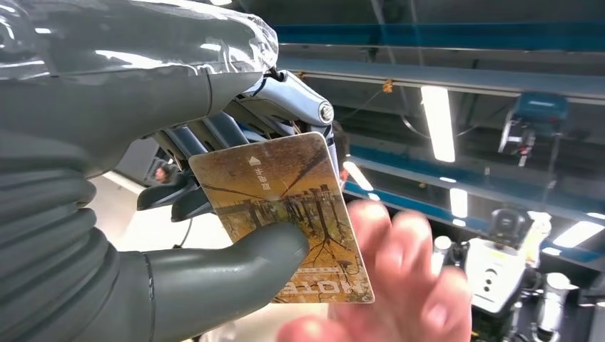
What's the range from the camera to the point at 490,323?
Answer:
about 1.6 m
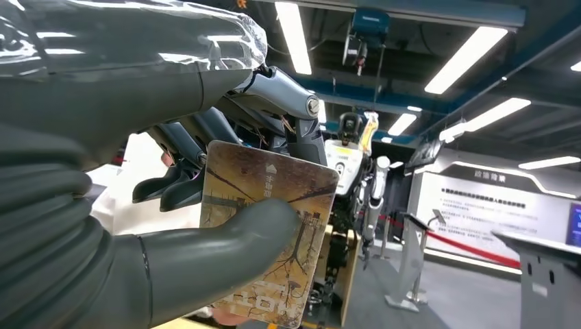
What's the range from the camera to the point at 379,185?
Answer:
about 2.0 m
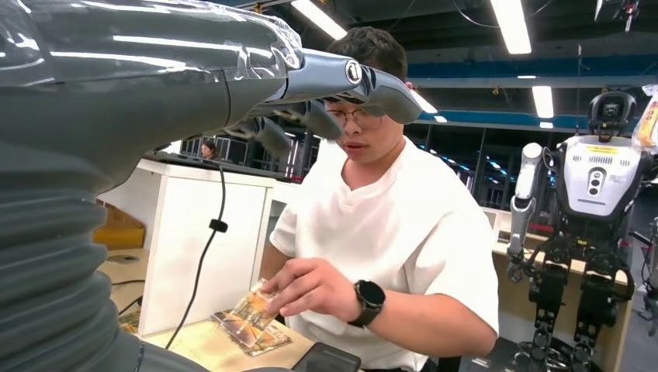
What's the range from the camera to the point at 628,204?
Answer:
about 1.5 m
